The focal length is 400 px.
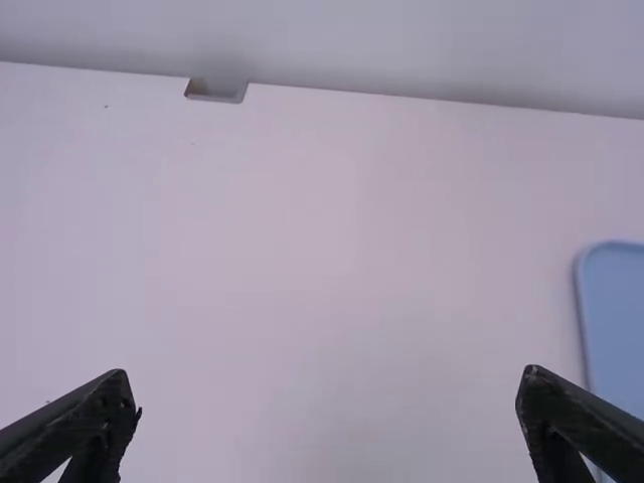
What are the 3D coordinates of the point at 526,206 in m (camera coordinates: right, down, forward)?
(0.178, -0.034, 0.344)

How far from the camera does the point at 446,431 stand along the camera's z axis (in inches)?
10.53

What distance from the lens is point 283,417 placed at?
0.900ft

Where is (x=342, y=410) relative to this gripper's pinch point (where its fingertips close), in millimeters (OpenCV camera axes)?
(13, 80, 180)

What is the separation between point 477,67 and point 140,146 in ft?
1.13

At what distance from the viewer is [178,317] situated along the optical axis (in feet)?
1.01

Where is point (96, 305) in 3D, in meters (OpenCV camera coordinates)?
(-0.182, 0.048, 0.315)

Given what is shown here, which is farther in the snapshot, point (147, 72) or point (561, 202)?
point (147, 72)

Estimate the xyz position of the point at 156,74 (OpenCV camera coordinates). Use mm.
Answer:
(-196, -202, 461)

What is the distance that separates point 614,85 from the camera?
382 mm

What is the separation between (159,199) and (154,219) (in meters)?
0.02

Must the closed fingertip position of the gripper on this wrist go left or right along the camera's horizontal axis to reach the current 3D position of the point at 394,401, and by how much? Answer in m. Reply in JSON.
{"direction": "right", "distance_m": 0.050}

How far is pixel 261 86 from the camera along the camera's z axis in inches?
16.58

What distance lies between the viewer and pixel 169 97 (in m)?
0.42

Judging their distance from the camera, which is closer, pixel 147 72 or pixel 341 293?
pixel 341 293

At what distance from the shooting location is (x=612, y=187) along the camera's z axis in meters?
0.35

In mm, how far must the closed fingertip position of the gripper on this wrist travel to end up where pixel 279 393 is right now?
202

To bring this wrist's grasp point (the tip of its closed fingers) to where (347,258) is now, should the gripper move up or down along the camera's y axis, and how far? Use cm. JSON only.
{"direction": "up", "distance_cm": 2.5}

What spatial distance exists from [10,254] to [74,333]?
10.4cm

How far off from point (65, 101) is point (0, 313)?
23.5 cm

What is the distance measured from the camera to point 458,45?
0.37 m

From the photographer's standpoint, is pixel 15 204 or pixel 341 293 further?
pixel 15 204

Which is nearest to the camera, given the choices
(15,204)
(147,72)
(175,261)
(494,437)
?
(494,437)

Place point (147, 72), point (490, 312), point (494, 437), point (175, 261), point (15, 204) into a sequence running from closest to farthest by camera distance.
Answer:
point (494, 437) → point (490, 312) → point (175, 261) → point (15, 204) → point (147, 72)

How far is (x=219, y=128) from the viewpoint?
396 millimetres

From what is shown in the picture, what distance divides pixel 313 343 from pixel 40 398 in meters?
0.20

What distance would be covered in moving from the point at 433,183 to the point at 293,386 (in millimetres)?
213
